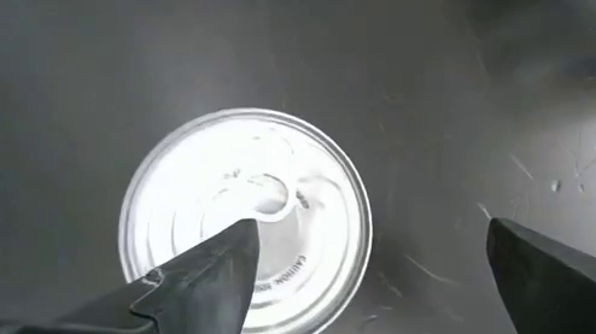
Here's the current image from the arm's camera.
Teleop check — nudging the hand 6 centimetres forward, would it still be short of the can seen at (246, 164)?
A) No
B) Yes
A)
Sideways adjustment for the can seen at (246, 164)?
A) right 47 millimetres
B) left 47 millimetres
B)
